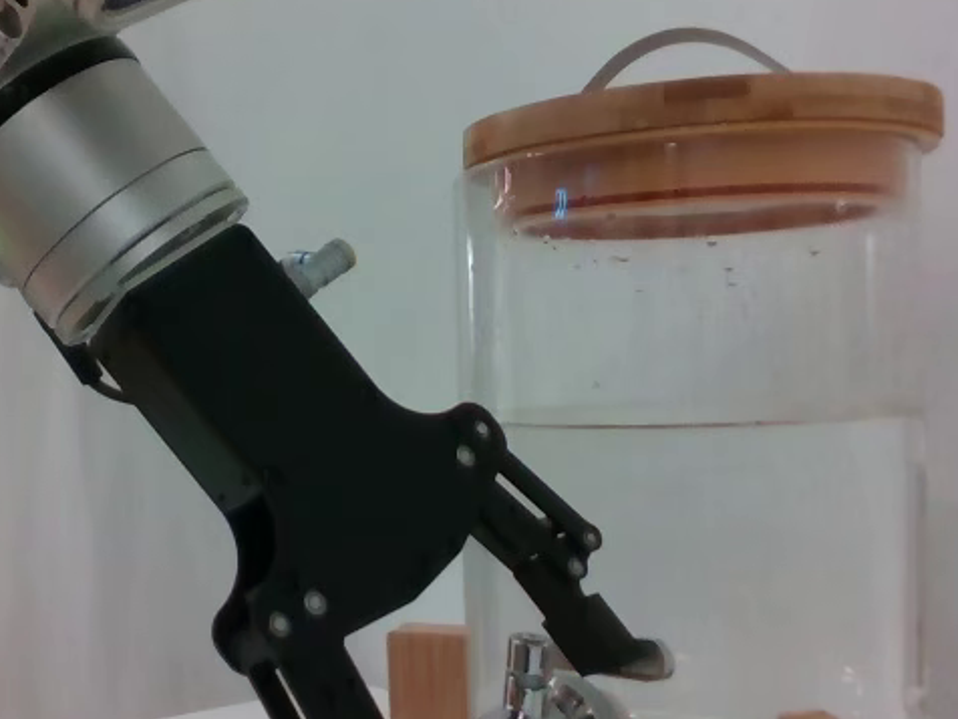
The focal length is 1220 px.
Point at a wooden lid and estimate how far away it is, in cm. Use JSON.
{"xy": [733, 103], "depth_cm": 32.8}
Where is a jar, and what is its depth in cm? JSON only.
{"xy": [693, 250], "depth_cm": 34.2}
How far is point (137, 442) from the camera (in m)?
1.110
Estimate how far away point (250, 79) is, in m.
0.926
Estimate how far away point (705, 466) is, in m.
0.351
